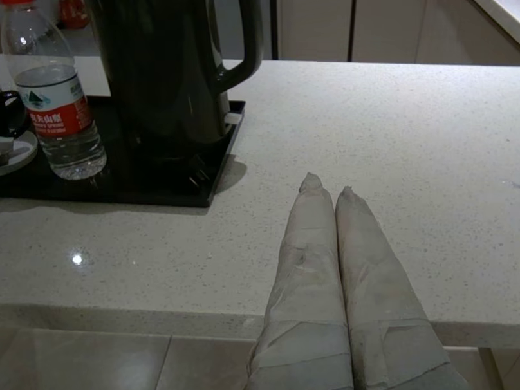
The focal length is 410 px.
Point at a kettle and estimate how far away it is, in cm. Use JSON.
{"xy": [171, 79], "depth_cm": 44.2}
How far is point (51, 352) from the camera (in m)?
1.228
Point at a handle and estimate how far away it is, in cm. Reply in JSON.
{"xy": [232, 78], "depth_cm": 47.8}
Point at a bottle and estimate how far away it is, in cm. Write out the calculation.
Position in the image: (34, 44)
Edges: (21, 96), (77, 77)
Apparent span = √((77 - 21)² + (96 - 77)²) = 59 px
True span ≈ 5.7 cm
Depth = focal length × true span / apparent span = 410 × 5.7 / 59 = 39.6 cm
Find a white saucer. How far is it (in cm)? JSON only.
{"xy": [26, 143], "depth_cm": 49.1}
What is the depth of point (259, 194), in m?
0.463
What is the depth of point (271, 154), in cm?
52.4
